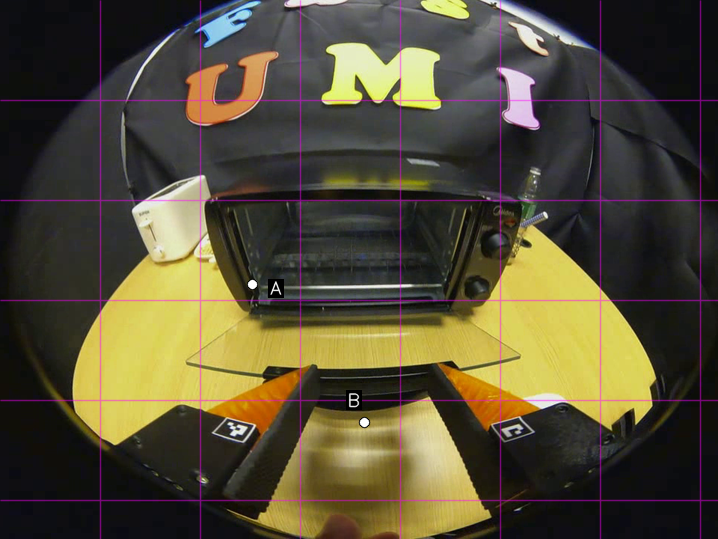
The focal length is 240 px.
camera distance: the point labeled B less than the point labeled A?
Yes.
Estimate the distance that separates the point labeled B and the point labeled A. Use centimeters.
About 21.3 cm.
